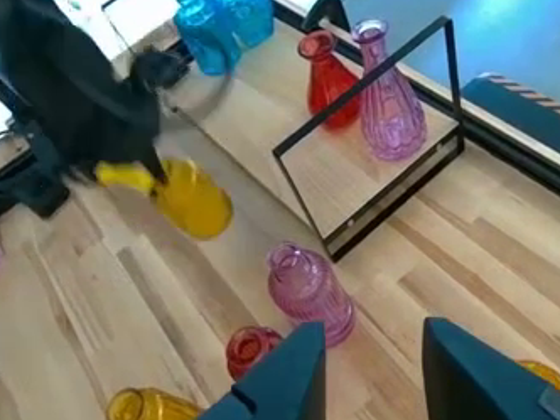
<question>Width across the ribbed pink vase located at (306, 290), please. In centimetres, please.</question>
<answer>5.4 cm</answer>
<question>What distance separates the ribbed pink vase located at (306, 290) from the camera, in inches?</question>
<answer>18.8 in</answer>
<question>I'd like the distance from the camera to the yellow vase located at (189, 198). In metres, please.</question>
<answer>0.547 m</answer>
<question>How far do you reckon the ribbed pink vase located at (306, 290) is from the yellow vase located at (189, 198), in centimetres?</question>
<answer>16.2 cm</answer>
